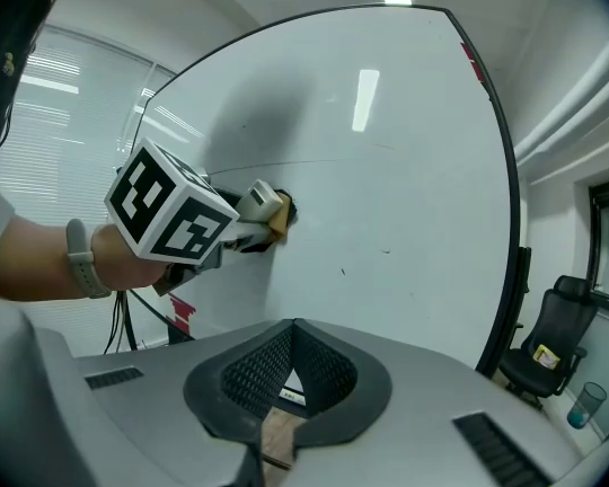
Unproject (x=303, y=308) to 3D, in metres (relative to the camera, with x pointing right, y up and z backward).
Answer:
(-0.001, -0.105, -0.267)

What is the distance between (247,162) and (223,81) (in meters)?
0.301

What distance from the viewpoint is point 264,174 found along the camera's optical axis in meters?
0.281

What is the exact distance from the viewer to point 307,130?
0.822 feet

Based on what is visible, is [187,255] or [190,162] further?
[190,162]

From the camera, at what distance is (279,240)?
27.5 centimetres

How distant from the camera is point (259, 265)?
291 millimetres

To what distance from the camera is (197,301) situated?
0.353 metres

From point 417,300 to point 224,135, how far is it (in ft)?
1.547

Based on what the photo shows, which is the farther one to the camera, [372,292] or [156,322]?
[156,322]

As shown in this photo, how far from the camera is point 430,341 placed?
0.204 meters

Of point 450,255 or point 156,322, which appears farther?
point 156,322

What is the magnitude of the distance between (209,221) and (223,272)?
0.223m

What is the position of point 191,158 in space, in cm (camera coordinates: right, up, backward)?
(-28.8, 21.3, -35.1)

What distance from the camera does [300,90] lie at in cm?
24.9

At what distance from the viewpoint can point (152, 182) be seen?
8.7 centimetres

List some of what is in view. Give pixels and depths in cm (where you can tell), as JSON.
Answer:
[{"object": "eraser", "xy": [265, 206], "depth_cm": 23.0}, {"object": "black office chair", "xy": [550, 357]}]

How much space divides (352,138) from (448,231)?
7.66 inches
